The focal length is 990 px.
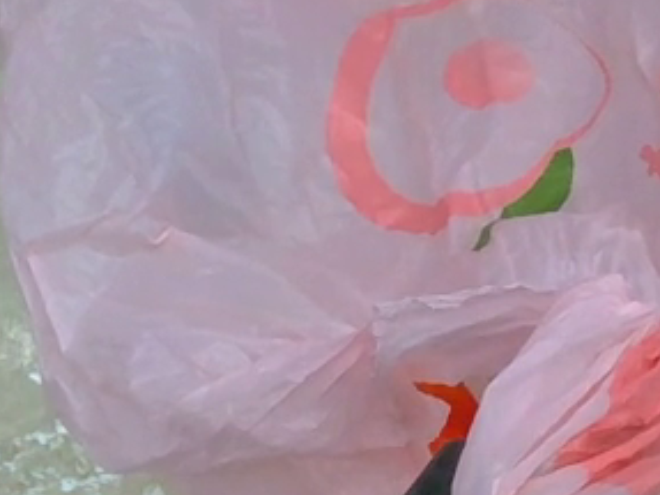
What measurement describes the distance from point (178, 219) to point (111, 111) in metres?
0.028

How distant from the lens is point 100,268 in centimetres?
21.5

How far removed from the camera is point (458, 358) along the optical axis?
6.76 inches

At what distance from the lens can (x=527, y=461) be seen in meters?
0.135

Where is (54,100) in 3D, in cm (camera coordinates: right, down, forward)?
(-5.7, -3.1, 22.9)

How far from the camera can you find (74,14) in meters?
0.238

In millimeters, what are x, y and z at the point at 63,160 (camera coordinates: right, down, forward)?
(-54, -18, 224)

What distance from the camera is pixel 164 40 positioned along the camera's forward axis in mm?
240

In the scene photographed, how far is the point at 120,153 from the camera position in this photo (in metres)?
0.226

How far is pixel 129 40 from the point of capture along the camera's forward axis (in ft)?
0.779

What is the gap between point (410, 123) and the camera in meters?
0.249

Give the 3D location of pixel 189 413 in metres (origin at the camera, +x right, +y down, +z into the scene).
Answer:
(-0.026, 0.032, 0.197)

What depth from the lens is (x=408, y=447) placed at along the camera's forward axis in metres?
0.189
